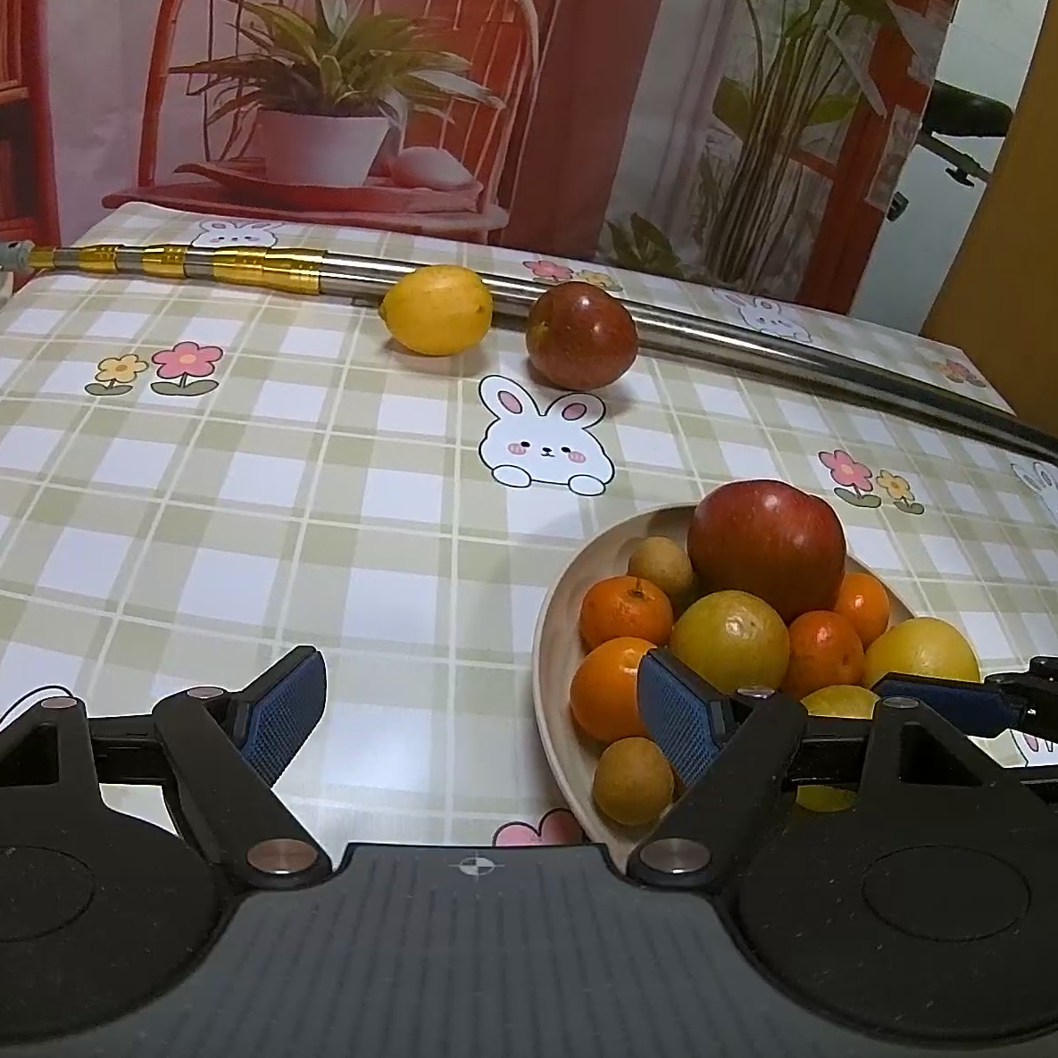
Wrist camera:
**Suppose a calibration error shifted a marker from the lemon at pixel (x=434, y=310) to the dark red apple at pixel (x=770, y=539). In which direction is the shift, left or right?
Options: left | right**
right

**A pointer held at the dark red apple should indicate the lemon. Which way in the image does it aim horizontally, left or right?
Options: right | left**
left

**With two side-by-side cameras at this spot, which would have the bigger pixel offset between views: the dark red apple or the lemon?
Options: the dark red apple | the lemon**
the dark red apple

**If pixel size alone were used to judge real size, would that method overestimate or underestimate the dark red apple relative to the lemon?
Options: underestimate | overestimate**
overestimate

